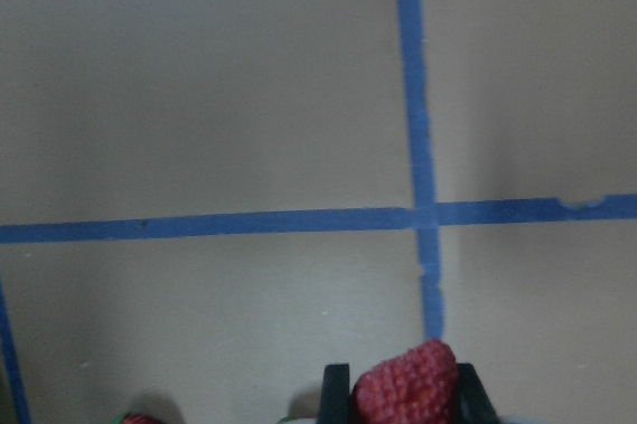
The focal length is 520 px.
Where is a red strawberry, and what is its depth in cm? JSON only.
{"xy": [404, 395], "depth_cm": 13.2}
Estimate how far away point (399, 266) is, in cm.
22.7
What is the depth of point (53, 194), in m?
0.261
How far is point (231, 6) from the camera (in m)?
0.223
